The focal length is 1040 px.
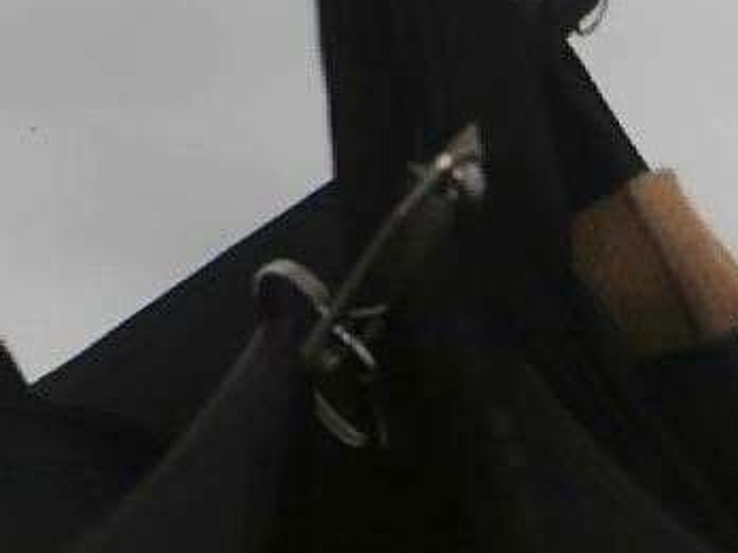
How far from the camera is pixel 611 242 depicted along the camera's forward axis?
0.517 feet

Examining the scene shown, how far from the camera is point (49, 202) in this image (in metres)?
0.307

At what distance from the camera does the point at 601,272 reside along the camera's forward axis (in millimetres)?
159

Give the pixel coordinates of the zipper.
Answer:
[363, 270]

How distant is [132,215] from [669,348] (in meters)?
0.196

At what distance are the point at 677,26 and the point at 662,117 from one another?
1.39 inches

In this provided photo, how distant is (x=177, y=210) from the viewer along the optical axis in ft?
1.026

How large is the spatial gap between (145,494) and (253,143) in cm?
24.4

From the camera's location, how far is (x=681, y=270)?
5.94 inches

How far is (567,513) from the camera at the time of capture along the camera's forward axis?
0.267 ft

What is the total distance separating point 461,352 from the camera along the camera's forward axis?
11.0 cm

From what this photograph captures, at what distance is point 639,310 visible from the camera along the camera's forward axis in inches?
6.15

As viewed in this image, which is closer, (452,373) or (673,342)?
(452,373)

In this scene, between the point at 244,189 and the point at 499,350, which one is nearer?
the point at 499,350

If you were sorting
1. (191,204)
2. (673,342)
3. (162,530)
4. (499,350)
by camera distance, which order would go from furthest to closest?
1. (191,204)
2. (673,342)
3. (499,350)
4. (162,530)

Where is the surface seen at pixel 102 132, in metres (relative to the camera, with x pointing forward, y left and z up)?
(0.313, 0.080, 0.044)

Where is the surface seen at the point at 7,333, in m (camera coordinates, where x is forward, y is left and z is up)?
(0.298, 0.101, -0.016)

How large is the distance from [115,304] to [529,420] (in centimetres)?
22.7
